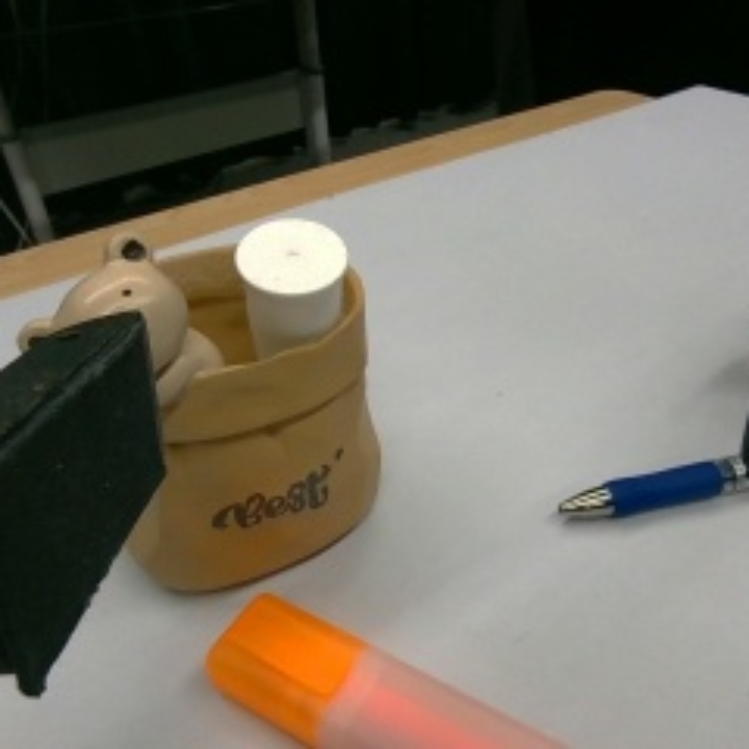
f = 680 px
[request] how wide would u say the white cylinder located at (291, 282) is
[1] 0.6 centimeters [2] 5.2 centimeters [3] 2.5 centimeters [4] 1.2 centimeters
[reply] 3
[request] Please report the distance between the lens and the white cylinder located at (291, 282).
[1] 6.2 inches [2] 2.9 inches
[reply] 1
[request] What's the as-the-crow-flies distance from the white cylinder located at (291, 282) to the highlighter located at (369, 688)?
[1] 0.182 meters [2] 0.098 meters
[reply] 2
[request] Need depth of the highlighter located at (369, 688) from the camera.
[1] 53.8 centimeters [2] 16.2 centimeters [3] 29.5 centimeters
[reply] 2
